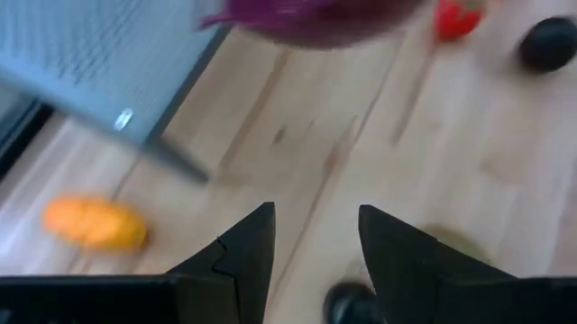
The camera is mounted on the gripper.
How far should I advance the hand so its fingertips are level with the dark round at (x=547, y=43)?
9.5 inches

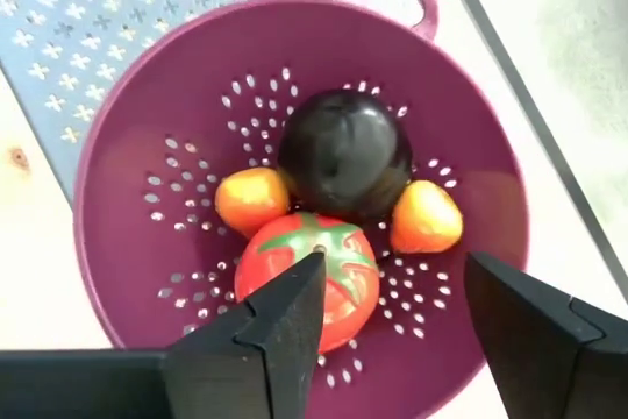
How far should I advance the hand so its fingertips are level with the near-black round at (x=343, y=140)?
1.5 inches

